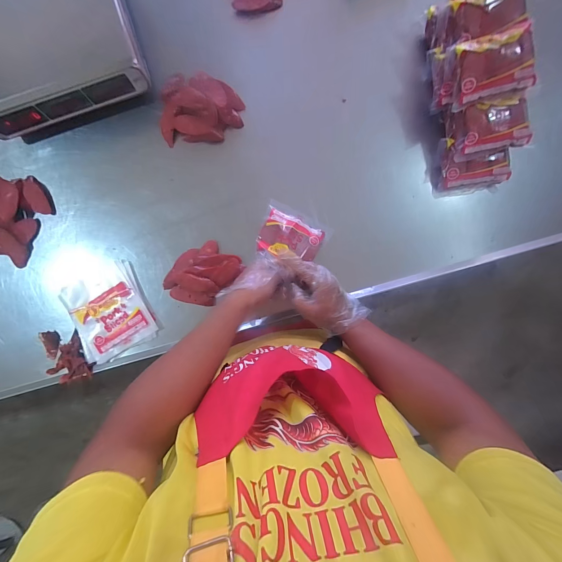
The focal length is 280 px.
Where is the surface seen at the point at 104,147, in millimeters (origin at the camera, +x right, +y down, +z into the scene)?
(-406, -308, 650)

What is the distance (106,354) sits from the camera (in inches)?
25.02

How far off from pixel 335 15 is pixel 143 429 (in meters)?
0.842

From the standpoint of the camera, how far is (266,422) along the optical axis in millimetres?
303

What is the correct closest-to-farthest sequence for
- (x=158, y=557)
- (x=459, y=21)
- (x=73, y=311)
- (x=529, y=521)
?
1. (x=158, y=557)
2. (x=529, y=521)
3. (x=459, y=21)
4. (x=73, y=311)

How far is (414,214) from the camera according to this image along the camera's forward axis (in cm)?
63.2

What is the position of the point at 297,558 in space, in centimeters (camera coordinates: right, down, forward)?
(1.1, 18.7, 19.0)

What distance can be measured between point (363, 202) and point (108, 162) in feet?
1.971

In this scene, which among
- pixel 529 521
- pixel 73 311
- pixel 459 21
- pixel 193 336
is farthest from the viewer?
pixel 73 311

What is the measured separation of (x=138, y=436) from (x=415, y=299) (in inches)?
51.51

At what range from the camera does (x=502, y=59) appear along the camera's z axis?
1.639ft

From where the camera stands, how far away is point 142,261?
0.643 metres

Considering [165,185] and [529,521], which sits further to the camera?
[165,185]

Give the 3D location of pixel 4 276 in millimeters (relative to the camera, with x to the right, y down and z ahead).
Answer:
(-639, -11, 654)

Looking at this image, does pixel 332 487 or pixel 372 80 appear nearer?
pixel 332 487

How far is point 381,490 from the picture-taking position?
227 millimetres

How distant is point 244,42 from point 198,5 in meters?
0.122

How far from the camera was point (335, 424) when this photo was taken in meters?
0.296

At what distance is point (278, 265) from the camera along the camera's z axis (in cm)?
55.8

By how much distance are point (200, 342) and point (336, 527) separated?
297 millimetres

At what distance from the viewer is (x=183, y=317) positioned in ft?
2.055

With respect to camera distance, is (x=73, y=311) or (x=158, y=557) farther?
(x=73, y=311)

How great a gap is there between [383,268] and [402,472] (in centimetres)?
53.2
